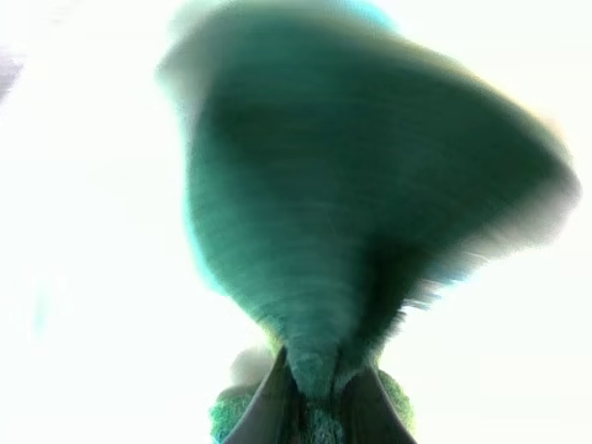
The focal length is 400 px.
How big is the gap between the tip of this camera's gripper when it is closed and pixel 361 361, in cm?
1.7

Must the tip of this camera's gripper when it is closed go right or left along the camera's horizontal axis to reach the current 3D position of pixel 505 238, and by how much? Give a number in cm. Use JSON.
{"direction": "right", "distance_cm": 5.0}

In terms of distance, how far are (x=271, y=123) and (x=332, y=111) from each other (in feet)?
0.042

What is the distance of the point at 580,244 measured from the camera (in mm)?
111

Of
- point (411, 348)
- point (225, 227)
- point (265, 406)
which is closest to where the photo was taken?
point (265, 406)

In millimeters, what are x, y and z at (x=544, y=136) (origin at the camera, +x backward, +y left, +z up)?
(-94, -62, 21)

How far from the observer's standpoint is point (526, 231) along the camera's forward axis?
0.104 metres

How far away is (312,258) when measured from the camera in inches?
3.52

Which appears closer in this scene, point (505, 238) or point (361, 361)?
point (361, 361)

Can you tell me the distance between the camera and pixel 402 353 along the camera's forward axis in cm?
11.6

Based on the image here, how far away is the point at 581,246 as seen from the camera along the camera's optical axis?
0.366ft

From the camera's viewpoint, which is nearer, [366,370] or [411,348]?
[366,370]

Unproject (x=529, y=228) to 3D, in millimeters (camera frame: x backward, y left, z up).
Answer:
(-104, -64, -2)

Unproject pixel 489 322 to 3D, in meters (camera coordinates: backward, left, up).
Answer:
(-0.114, -0.057, -0.030)

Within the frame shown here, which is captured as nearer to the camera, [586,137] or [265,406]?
[265,406]

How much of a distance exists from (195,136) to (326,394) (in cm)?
5.7

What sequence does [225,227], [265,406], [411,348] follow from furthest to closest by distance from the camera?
[411,348], [225,227], [265,406]

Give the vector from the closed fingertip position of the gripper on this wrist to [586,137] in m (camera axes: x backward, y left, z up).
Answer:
(-0.003, -0.070, 0.056)

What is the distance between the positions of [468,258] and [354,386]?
0.051m

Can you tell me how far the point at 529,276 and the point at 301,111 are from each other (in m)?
0.082

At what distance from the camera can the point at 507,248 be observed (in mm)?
105

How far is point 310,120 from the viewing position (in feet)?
0.272

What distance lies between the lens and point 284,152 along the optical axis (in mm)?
84

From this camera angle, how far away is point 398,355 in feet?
0.382

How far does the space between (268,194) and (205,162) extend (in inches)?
0.57

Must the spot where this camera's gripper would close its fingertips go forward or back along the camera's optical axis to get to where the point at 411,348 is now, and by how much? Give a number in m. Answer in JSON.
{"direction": "forward", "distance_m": 0.020}

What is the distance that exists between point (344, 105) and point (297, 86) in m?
0.010
